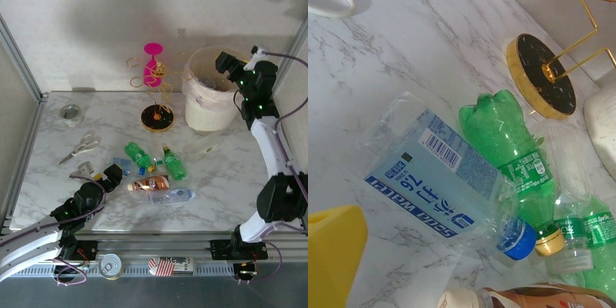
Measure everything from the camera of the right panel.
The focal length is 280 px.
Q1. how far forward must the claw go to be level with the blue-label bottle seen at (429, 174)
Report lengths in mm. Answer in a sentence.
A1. The forward offset of the blue-label bottle seen at (429, 174) from the gripper's fingertips along the tool axis is 72 mm.

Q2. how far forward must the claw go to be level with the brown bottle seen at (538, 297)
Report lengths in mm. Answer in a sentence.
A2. The forward offset of the brown bottle seen at (538, 297) from the gripper's fingertips along the tool axis is 57 mm.

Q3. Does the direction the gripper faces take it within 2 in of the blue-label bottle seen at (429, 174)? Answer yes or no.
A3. No

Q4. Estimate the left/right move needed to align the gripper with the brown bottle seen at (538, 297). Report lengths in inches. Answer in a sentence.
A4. The horizontal offset in the image from the tool tip to the brown bottle seen at (538, 297) is 1.0 in right.

